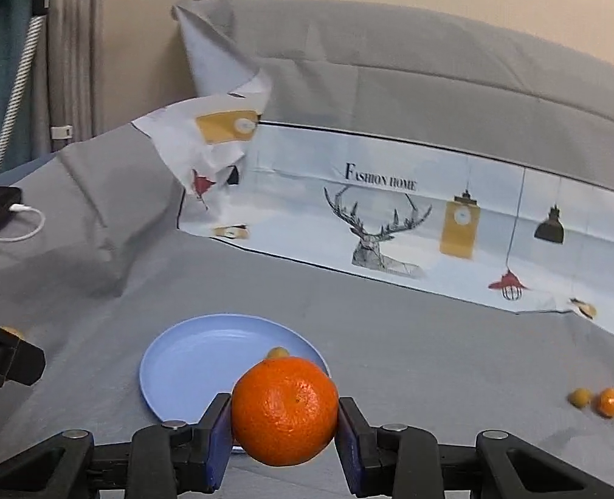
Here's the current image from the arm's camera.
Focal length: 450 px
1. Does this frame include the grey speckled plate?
no
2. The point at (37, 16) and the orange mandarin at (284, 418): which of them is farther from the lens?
the point at (37, 16)
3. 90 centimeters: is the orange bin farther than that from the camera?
I'd need a view that shows the orange bin, and this one doesn't.
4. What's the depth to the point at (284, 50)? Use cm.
about 76.5 centimeters
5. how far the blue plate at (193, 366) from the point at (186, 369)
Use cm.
about 0.8 centimeters
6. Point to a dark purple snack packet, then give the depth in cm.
There isn't a dark purple snack packet in this view.
